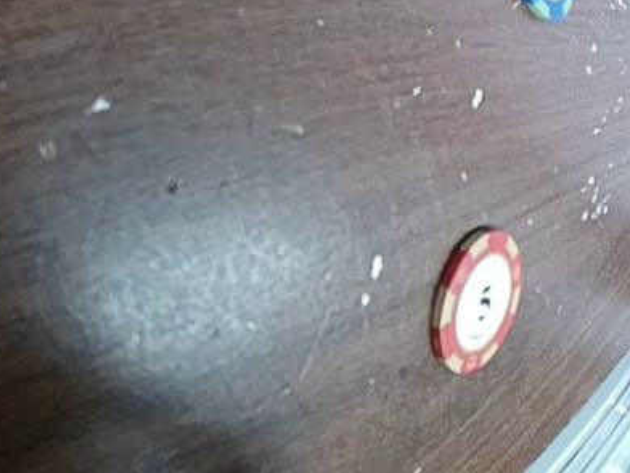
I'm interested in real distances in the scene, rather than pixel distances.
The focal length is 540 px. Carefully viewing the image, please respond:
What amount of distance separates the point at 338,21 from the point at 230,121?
0.098ft

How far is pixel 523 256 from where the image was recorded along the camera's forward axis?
0.516 feet

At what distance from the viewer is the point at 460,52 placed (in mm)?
119

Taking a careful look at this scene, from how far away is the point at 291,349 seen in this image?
0.334 feet

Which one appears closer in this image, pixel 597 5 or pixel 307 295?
pixel 307 295

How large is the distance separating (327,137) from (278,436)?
2.35 inches

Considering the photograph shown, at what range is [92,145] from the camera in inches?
2.77

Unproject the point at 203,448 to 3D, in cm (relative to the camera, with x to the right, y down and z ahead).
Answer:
(-2.0, 3.9, 9.2)

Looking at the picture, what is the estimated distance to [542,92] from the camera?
0.149 m

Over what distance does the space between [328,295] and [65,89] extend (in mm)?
62

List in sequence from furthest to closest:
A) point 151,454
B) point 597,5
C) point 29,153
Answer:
point 597,5, point 151,454, point 29,153

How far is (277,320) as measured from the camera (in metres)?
0.098

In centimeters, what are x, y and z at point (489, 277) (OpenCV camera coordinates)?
(4.7, 1.0, 14.0)

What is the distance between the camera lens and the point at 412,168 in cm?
11.5

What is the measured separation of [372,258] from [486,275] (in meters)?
0.044

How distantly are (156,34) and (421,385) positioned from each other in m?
0.104

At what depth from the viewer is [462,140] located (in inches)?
4.93

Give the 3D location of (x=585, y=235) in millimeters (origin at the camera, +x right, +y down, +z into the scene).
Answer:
(104, -2, 190)

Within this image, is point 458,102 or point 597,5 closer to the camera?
point 458,102

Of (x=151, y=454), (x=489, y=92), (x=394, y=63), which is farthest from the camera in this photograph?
(x=489, y=92)

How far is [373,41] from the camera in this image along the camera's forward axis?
101 millimetres

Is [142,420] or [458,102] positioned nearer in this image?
[142,420]

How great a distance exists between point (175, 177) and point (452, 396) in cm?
10.5
